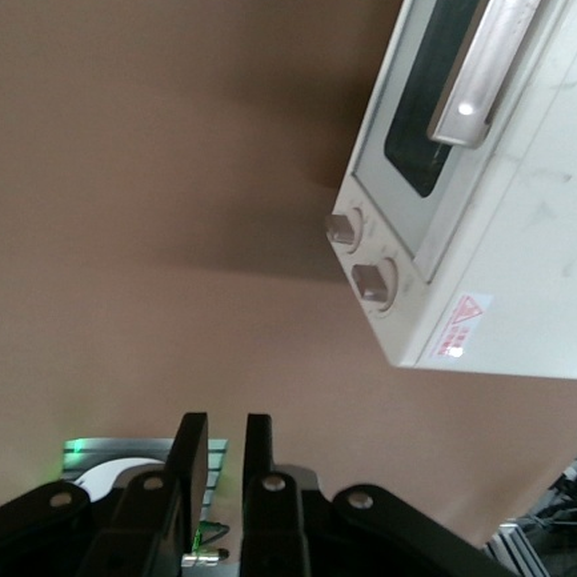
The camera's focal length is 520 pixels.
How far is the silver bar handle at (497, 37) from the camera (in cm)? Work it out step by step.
Actual span ≈ 2.5 cm
Opposite edges: (469, 25), (518, 46)
Span in the image = √((518 − 469)² + (46 − 25)²) = 53 px
Depth = focal length × actual span / span in the image = 520 × 2.5 / 53 = 24.5 cm
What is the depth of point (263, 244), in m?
0.499
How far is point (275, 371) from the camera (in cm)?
59.7
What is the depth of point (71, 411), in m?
0.575
